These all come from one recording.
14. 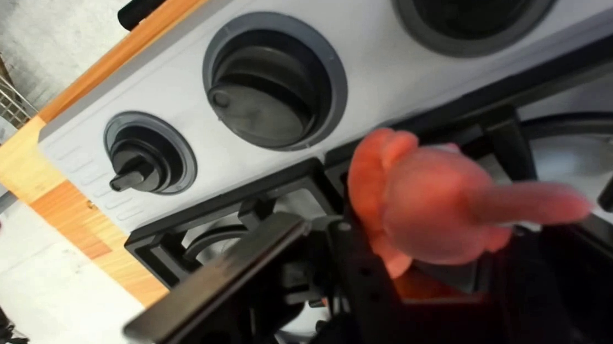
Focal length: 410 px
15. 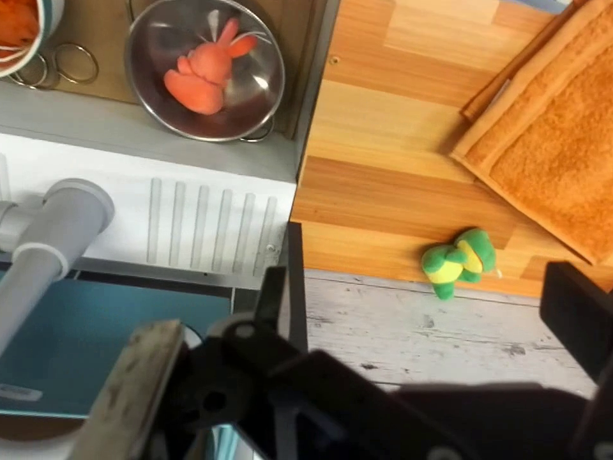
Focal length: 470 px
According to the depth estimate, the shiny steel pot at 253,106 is 40.1 centimeters from the camera.
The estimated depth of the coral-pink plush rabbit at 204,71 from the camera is 38.9 centimeters.
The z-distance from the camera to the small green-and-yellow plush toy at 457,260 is 39.2 centimeters.
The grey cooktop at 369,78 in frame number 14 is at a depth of 14.9 centimeters.
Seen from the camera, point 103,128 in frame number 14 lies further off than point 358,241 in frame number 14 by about 8.4 centimeters.
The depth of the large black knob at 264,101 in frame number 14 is 14.3 centimeters.
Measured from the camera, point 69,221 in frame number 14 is 27.8 centimeters away.
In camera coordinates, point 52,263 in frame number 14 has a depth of 137.8 centimeters.
